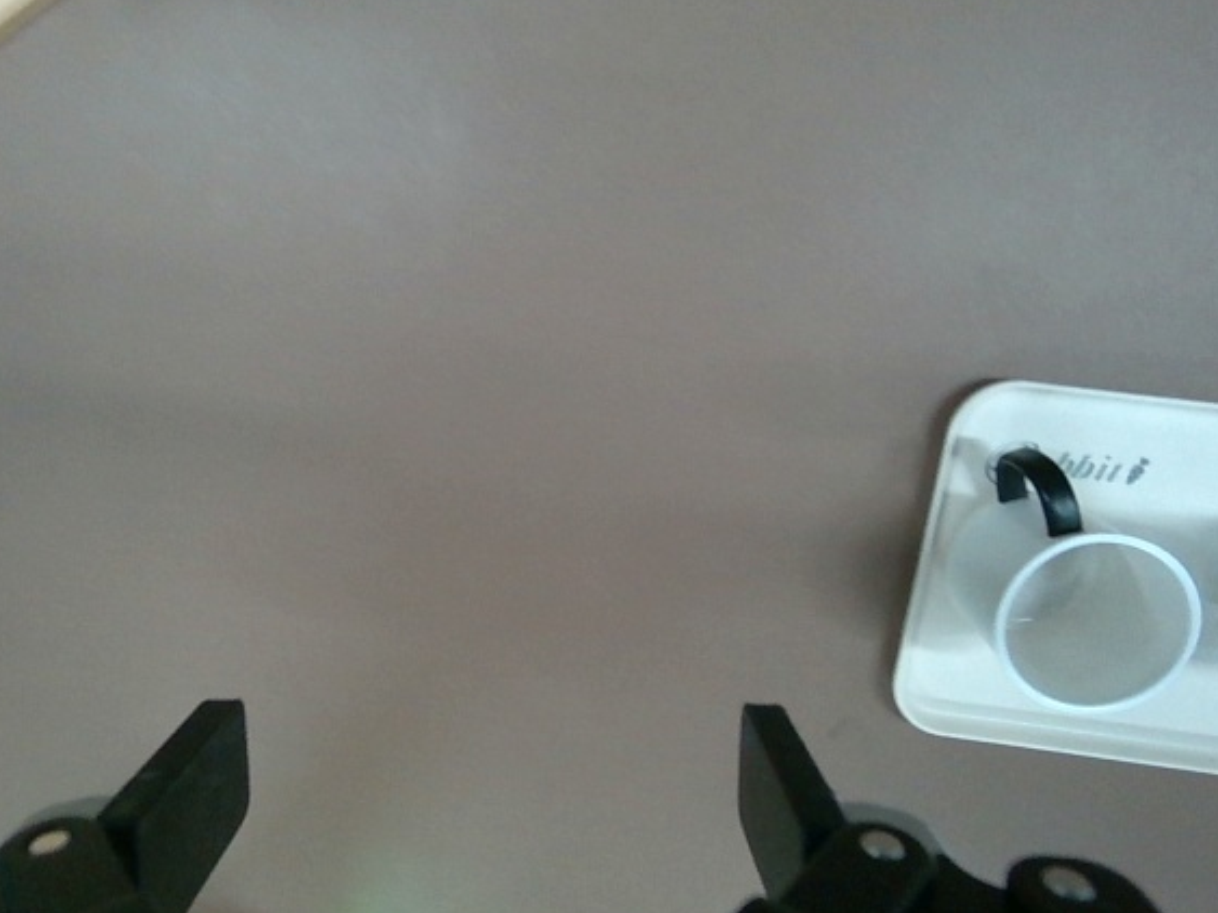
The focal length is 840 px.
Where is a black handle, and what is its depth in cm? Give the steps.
Pixel: (1026, 464)
Edge pixels: (997, 460), (1081, 518)
Span in the image = √((1081 − 997)² + (518 − 460)²) = 102 px
Actual span ≈ 5.5 cm
Depth = focal length × actual span / span in the image = 840 × 5.5 / 102 = 45.3 cm
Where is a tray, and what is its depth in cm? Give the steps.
Pixel: (1147, 459)
Edge pixels: (1059, 749), (1103, 393)
Span in the image = √((1103 − 1059)² + (749 − 393)²) = 359 px
Actual span ≈ 21.9 cm
Depth = focal length × actual span / span in the image = 840 × 21.9 / 359 = 51.2 cm
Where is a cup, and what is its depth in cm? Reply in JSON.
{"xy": [1089, 615], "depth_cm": 46.3}
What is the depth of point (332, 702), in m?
0.556
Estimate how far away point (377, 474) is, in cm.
51.8
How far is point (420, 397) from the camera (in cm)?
50.5
